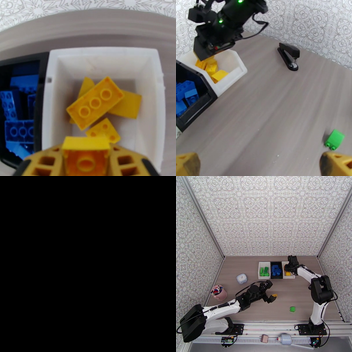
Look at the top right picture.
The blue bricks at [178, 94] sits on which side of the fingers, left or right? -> Left, as far as I can tell.
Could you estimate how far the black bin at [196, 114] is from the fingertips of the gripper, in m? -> Around 0.231m, I'd say.
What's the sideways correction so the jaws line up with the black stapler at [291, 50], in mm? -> 111mm to the right to line up with the black stapler at [291, 50].
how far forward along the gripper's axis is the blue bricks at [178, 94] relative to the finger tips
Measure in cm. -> 19.5cm forward.
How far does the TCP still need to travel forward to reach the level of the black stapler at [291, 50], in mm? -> 374mm from the fingertips.
